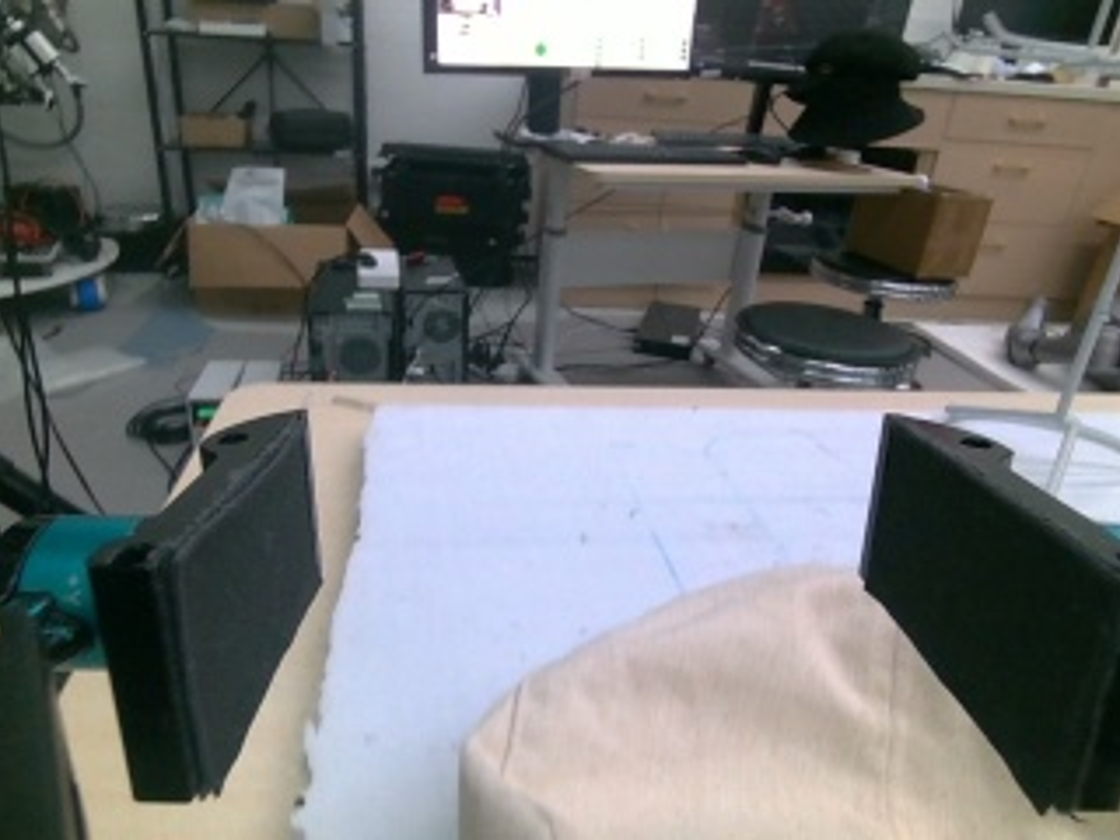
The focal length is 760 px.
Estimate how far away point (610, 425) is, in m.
0.438
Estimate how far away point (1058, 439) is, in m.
0.460
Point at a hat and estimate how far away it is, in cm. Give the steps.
Position in the image: (859, 61)
Opposite edges: (792, 87), (897, 87)
Apparent size = 897 - 792 = 105 px
Actual size ≈ 21.0 cm
Depth = focal length · actual size / apparent size = 760 · 21.0 / 105 = 152.0 cm
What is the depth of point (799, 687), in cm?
20.5
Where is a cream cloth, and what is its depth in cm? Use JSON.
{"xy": [750, 719], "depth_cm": 20.0}
